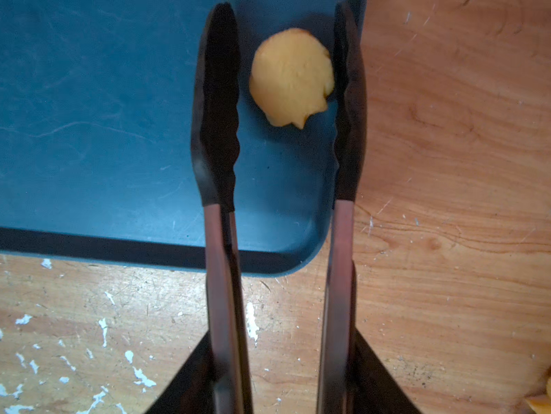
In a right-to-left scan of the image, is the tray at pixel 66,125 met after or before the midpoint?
after
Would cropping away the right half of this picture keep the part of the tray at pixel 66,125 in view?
yes
